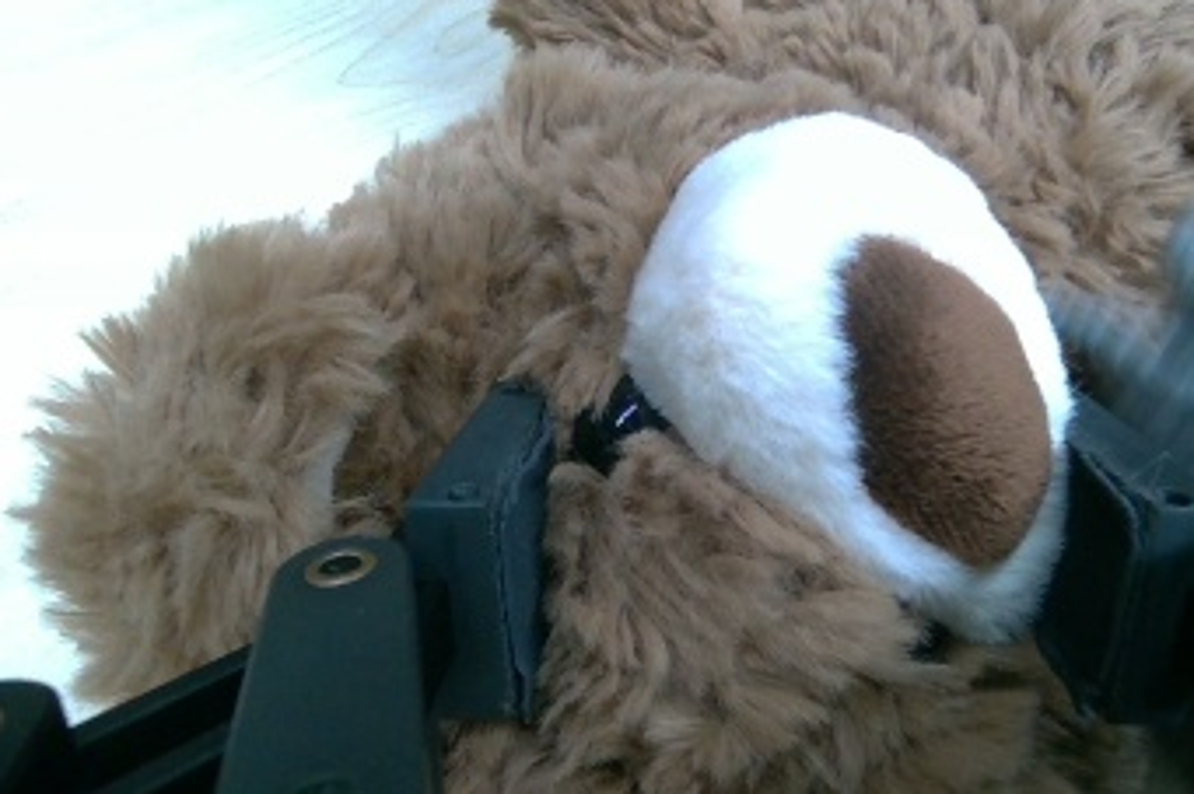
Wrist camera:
What's your best estimate of how long the dark brown nose located at [943, 393] is?
Answer: 0.034 metres
need width of the dark brown nose located at [943, 393]
Answer: 0.021 metres
Give the depth of the white muzzle located at [796, 323] relative to the camera.
Answer: 0.083 metres
